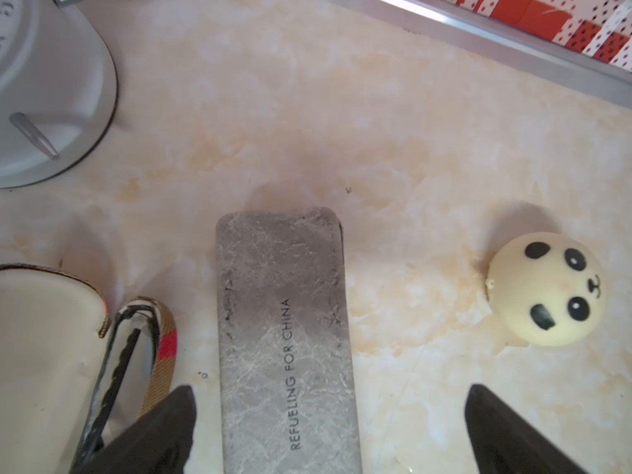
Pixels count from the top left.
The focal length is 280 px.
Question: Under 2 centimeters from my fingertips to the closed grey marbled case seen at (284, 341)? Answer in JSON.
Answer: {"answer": false}

